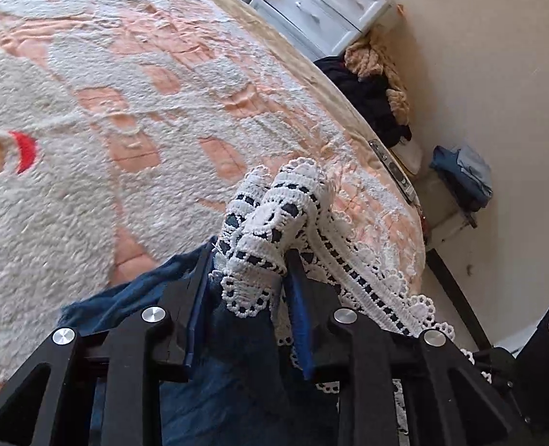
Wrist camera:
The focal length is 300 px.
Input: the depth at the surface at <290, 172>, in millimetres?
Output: 126 mm
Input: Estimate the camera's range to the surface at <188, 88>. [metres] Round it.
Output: 0.32 m
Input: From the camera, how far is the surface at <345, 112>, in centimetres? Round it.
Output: 57 cm
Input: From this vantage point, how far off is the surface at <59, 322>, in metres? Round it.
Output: 0.13 m
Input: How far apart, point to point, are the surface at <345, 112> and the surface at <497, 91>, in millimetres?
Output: 1267 mm
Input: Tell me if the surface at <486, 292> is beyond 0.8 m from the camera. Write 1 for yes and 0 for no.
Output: 1
